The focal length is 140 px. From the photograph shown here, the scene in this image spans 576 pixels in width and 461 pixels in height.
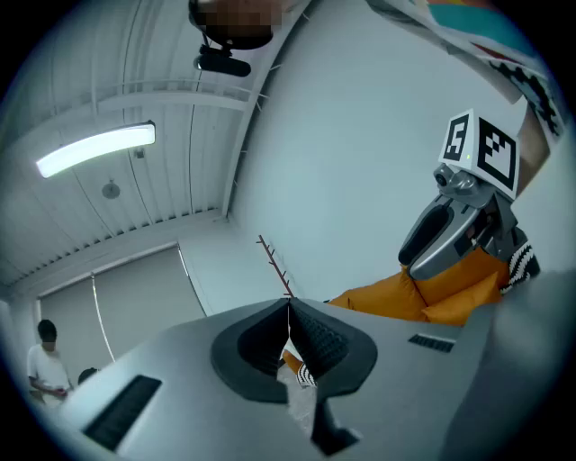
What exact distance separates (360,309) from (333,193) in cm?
91.0

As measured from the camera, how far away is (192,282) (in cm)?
169.3

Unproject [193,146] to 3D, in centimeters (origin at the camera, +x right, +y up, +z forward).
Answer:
(-118.3, 104.3, 131.5)

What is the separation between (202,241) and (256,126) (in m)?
1.970

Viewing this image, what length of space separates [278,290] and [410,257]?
7.301ft

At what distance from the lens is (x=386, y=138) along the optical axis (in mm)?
646

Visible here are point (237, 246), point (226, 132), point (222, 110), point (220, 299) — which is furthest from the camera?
point (237, 246)

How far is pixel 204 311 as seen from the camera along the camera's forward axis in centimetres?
156.9

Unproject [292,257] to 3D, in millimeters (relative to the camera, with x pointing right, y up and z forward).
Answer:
(38, -315, 1587)

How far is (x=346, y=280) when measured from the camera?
3.718 feet

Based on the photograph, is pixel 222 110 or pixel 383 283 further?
pixel 222 110

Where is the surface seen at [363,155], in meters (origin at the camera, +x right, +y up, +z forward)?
(0.505, 0.513, 0.789)

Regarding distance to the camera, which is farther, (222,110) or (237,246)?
(237,246)

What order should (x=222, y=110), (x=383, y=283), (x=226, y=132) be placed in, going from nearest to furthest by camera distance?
(x=383, y=283) < (x=222, y=110) < (x=226, y=132)

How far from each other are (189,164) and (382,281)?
2.425m

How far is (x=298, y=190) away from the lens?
127.4 centimetres

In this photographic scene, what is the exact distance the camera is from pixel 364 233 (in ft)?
3.047

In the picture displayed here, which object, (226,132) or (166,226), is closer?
(226,132)

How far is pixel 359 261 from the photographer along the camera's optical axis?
1.008 m

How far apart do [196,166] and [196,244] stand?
1.249 m

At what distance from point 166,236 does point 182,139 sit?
1557mm

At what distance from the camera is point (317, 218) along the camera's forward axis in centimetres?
120.6

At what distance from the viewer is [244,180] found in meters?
1.904
